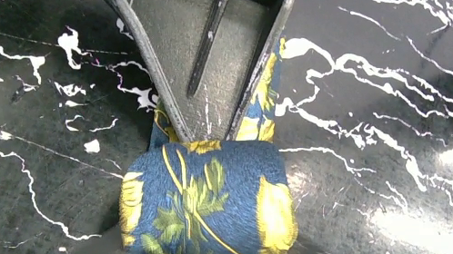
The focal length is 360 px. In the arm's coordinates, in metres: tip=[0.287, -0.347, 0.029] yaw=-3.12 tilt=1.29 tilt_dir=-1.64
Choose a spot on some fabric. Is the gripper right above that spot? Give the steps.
Fabric: at (208, 223)
Where the gripper would land: (212, 211)
Error right in the picture ≈ -0.014 m
Error up in the picture ≈ -0.017 m
Picture right, in the arm's axes = (cos(yaw), sin(yaw)) = (cos(-3.12), sin(-3.12)) = (-1.000, -0.022)
Picture up, in the arm's axes = (-sin(yaw), cos(yaw)) = (0.022, -1.000)
Move = error right × picture right + error up × picture up = -0.014 × (-1.000, -0.022) + (-0.017) × (0.022, -1.000) = (0.014, 0.017) m
Target = tip + move = (0.287, -0.347) + (0.014, 0.017) = (0.301, -0.330) m
Length of the move = √(0.014² + 0.017²) = 0.022 m
Lined up (within 0.02 m)? 0.022 ≥ 0.02, so no
